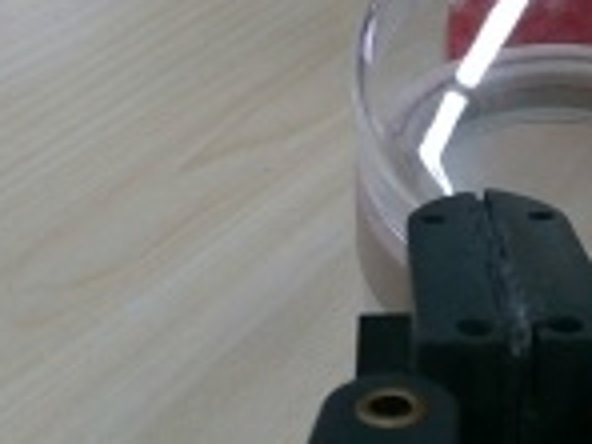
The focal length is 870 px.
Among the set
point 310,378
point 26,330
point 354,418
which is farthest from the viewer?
point 26,330

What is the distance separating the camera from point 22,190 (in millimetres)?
310

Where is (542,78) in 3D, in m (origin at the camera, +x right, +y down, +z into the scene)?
(0.050, -0.029, 0.171)

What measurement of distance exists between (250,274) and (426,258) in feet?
0.57

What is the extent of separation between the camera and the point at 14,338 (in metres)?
0.26

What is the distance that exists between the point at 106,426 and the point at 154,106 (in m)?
0.14

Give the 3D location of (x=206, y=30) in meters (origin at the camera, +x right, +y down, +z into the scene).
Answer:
(-0.037, -0.082, 0.379)

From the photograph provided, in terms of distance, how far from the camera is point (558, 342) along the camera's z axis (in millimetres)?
77

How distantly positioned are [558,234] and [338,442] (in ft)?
0.16

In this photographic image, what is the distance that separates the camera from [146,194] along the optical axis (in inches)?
11.92

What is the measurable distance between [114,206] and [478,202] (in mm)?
192

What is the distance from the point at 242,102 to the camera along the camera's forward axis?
1.107 feet

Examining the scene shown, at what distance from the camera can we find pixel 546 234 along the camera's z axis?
0.10m

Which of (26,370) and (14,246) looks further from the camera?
(14,246)

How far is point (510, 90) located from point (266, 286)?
0.12 metres

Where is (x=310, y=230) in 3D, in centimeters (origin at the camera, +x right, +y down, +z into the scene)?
(0.5, 0.3, 28.3)

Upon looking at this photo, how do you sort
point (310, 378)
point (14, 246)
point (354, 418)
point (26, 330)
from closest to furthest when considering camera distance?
point (354, 418) → point (310, 378) → point (26, 330) → point (14, 246)

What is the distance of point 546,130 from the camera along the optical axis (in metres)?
0.17

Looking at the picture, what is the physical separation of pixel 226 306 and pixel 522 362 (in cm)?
18.8

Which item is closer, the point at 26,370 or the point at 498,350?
the point at 498,350

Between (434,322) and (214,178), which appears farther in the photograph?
(214,178)

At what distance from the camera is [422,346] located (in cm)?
8.0

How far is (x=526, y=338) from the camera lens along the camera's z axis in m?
0.08
